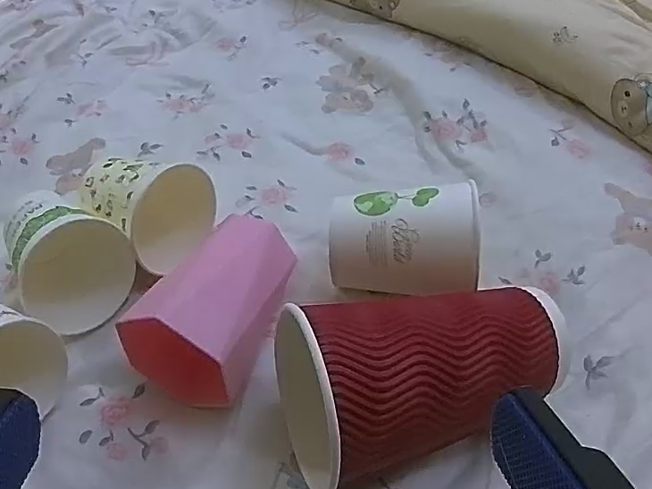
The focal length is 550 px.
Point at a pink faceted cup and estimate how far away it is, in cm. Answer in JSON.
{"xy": [212, 321], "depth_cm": 25.5}
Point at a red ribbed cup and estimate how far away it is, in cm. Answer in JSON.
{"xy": [430, 375], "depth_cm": 20.8}
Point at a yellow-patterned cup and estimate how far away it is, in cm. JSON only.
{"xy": [154, 205], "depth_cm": 31.6}
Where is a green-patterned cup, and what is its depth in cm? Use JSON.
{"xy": [64, 258], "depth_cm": 28.9}
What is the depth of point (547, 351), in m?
0.226
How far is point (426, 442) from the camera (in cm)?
21.3
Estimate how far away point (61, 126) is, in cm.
47.0
